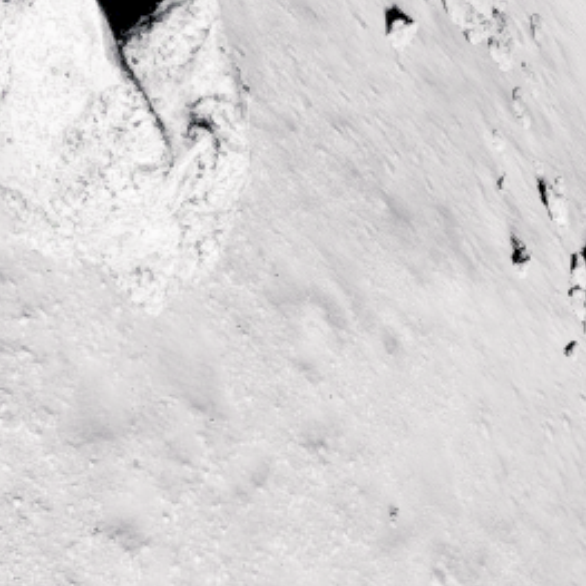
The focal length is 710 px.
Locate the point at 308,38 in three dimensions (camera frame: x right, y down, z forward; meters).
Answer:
(0.17, -4.67, 13.76)

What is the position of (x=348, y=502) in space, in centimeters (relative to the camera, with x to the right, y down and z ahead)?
(76, 316, 1079)

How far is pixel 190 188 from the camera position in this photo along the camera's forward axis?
7909 millimetres

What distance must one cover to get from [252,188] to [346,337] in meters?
2.89

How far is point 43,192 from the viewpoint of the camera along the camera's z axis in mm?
7403

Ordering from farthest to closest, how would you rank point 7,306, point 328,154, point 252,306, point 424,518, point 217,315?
point 328,154 → point 424,518 → point 252,306 → point 217,315 → point 7,306

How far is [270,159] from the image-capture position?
11751mm

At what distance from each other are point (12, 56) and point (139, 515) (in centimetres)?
498

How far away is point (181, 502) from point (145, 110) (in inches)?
177

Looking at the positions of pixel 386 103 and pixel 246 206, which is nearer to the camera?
pixel 246 206

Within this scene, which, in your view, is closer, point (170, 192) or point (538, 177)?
point (170, 192)

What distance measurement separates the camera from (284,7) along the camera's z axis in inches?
529

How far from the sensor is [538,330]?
1799cm

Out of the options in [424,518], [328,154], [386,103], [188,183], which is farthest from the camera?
[386,103]

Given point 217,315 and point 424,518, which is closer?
point 217,315

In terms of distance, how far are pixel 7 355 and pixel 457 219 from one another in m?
11.5

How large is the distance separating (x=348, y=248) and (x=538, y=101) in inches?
455

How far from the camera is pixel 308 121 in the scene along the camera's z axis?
1294 centimetres

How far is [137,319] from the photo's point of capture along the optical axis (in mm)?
8579

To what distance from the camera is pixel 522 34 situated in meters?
22.0

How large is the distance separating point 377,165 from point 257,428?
6610 millimetres

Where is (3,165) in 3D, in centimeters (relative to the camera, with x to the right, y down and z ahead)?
(-314, -136, 736)

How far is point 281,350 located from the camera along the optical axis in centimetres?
1061
